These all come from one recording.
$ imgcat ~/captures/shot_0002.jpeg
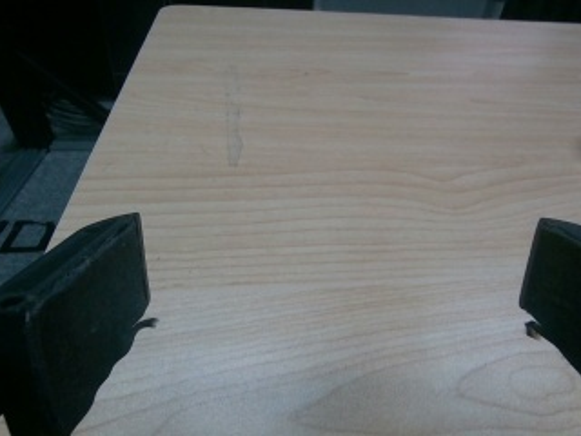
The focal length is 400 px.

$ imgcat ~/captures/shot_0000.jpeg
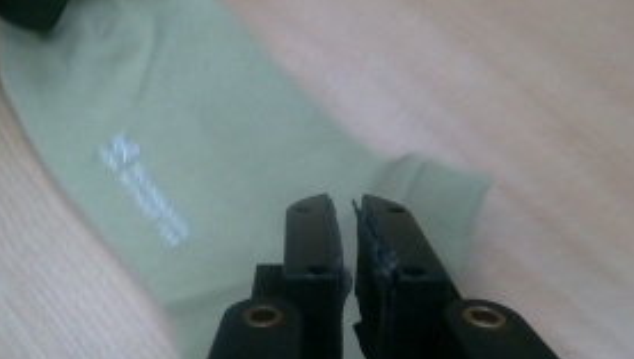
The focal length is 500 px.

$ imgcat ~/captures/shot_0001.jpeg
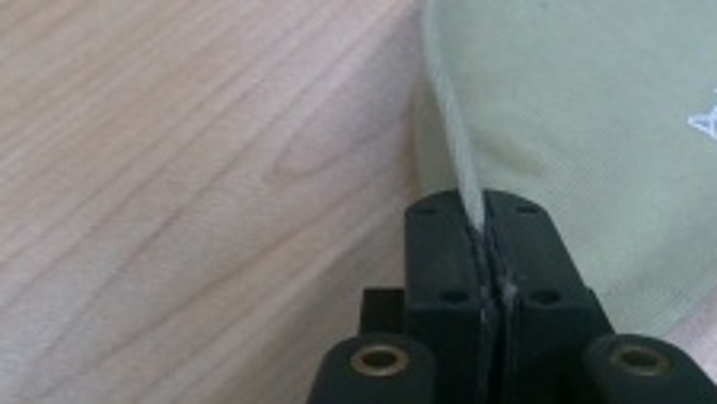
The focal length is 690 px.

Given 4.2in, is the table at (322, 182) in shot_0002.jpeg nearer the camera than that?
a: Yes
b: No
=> b: No
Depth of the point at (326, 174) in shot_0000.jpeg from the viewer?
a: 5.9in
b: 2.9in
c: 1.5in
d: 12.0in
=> a: 5.9in
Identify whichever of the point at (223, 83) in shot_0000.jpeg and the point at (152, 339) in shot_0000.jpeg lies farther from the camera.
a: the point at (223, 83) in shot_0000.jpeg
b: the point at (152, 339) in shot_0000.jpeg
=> a: the point at (223, 83) in shot_0000.jpeg
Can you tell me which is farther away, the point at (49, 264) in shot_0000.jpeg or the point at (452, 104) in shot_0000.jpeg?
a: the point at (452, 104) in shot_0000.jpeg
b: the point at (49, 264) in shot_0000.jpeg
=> a: the point at (452, 104) in shot_0000.jpeg
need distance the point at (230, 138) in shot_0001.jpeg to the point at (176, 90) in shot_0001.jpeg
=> 0.5in
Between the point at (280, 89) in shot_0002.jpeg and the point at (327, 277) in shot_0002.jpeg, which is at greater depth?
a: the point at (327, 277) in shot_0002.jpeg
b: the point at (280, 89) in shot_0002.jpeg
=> b: the point at (280, 89) in shot_0002.jpeg
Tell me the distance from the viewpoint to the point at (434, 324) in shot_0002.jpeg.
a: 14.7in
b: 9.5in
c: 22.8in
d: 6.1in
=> d: 6.1in
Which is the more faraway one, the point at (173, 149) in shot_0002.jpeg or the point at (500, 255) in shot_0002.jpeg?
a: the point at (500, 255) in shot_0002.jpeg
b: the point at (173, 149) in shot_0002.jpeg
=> b: the point at (173, 149) in shot_0002.jpeg
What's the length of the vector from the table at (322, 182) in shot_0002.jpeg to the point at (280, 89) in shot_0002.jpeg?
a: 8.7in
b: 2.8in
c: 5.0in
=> c: 5.0in
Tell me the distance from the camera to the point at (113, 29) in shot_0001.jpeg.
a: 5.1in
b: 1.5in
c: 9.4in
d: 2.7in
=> a: 5.1in
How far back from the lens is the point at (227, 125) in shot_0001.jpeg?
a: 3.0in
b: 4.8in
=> b: 4.8in
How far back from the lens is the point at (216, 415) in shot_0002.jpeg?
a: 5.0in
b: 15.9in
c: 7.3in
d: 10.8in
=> a: 5.0in
